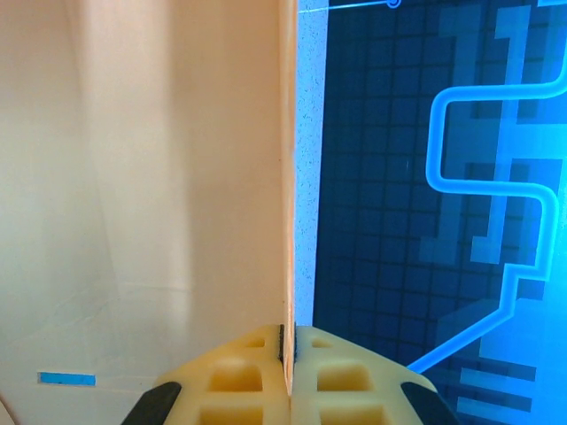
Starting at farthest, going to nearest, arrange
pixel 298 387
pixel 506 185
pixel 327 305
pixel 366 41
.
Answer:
pixel 327 305 → pixel 366 41 → pixel 506 185 → pixel 298 387

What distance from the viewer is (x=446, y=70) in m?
0.433

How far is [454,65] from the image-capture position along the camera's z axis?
0.430 metres

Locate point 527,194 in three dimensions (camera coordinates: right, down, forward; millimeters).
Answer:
(298, -27, 421)

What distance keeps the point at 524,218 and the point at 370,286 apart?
0.212 metres

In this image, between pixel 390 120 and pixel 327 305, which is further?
pixel 327 305

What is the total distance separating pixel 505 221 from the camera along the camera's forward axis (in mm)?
432

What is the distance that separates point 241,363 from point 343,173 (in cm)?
43.9

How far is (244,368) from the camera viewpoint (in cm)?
7.0

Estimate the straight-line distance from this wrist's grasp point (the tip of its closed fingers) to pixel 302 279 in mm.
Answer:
367

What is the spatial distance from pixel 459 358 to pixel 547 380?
0.335ft

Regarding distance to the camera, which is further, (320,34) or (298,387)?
(320,34)

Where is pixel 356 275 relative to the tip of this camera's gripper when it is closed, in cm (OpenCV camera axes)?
(10.2, 5.2, 40.9)

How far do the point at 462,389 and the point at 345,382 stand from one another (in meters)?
0.507

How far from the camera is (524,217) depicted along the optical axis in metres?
0.425

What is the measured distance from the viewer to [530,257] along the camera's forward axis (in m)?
0.428

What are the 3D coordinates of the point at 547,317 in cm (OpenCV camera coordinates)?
(32.8, 12.7, 43.0)

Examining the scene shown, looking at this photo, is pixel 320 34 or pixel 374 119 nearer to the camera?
pixel 320 34

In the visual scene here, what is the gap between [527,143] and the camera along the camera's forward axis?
0.415 meters

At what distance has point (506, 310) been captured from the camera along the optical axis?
44.4 cm

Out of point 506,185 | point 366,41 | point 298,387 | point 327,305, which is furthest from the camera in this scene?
point 327,305

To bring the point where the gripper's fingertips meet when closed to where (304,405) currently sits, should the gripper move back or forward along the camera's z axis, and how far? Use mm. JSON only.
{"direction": "back", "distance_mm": 36}

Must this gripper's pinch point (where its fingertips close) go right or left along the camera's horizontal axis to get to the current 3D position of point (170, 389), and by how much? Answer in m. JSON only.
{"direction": "left", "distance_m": 0.021}

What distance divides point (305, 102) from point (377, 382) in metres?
0.376

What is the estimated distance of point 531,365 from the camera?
441 mm

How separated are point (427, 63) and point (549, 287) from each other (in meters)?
0.319

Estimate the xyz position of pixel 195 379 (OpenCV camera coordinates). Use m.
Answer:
(-0.016, 0.030, 0.063)
